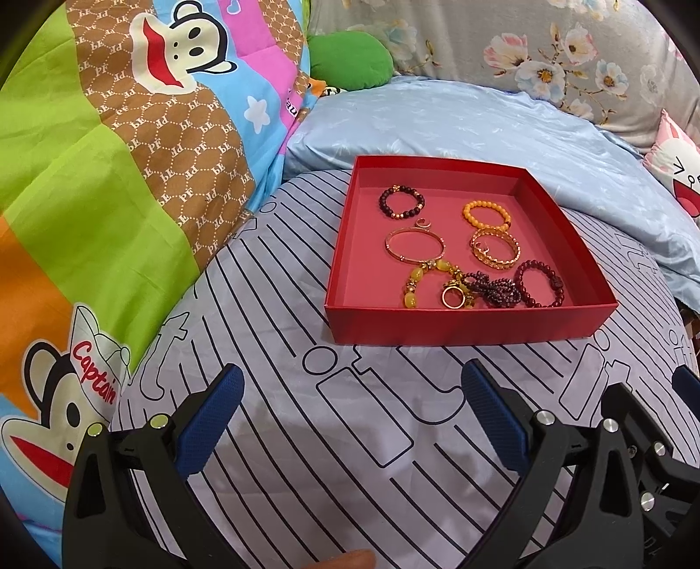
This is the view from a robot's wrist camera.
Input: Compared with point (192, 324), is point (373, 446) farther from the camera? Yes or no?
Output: no
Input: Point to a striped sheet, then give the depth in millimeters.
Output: (271, 438), 158 mm
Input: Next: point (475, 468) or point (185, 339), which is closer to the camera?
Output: point (475, 468)
